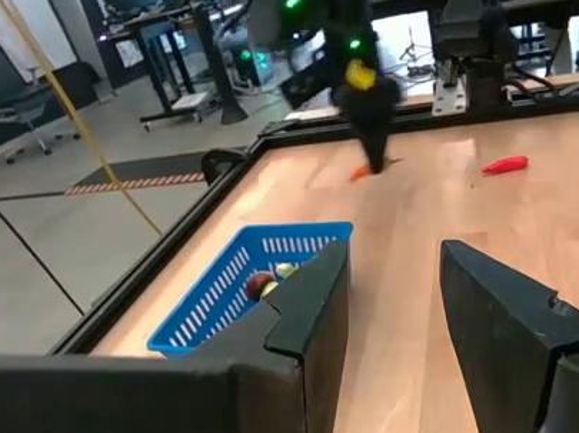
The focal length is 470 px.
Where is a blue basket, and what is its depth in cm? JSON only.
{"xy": [266, 246], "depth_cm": 43.3}
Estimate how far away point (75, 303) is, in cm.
191.7
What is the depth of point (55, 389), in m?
0.04
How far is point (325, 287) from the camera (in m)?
0.08
